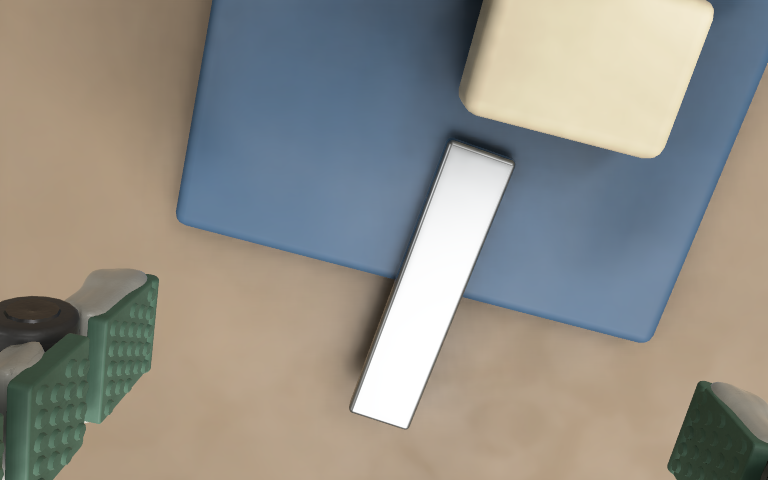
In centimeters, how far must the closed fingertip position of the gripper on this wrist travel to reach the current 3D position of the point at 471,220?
5.7

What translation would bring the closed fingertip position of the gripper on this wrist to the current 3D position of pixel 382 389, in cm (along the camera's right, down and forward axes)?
(-0.8, 1.7, 5.9)

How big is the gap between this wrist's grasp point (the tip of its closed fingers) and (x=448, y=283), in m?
0.052

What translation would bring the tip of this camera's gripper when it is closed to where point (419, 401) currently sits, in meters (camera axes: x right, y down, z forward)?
(0.003, 0.021, 0.061)

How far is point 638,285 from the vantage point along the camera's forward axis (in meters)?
0.199

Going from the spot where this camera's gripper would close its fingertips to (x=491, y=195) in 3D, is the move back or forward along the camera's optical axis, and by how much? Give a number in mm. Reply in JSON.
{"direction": "forward", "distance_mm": 40}

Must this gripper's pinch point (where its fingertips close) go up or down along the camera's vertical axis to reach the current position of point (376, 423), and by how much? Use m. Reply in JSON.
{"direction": "down", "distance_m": 0.033}

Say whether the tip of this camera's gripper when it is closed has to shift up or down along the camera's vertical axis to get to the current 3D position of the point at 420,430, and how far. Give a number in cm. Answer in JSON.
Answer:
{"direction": "down", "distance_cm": 3.5}

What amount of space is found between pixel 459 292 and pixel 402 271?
1.8 cm

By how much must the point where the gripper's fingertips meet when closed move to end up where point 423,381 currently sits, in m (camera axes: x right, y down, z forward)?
(0.004, 0.014, 0.058)

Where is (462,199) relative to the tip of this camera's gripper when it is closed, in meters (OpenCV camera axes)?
(0.014, -0.040, 0.041)

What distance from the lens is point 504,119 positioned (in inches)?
6.33

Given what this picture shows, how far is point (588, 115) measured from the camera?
15.8 centimetres

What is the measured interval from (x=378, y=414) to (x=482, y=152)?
0.284 feet

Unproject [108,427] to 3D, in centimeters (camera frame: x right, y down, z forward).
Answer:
(-9.5, 6.5, 23.3)

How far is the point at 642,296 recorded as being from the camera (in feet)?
0.657

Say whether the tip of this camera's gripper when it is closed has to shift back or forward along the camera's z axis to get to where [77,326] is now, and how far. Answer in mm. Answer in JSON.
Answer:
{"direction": "back", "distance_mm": 29}

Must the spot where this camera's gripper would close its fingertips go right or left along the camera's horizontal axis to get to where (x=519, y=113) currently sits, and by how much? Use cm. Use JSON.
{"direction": "right", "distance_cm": 2.4}

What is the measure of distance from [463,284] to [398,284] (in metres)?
0.019

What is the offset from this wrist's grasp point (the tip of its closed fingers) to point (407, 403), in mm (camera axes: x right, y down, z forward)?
(-1, 21, 60)
